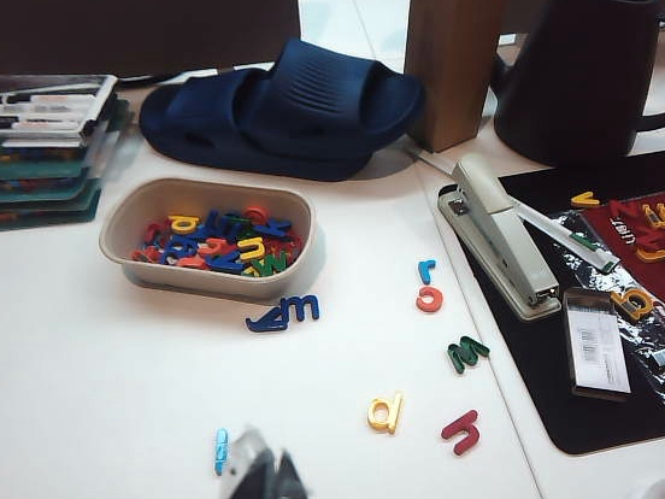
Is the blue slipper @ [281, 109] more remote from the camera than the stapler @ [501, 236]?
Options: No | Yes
Yes
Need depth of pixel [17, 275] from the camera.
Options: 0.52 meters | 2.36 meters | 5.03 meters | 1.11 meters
0.52 meters
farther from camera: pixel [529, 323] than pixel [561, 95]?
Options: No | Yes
No
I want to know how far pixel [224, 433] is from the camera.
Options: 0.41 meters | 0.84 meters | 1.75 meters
0.41 meters
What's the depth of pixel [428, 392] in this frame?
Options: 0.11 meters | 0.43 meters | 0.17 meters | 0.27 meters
0.43 meters
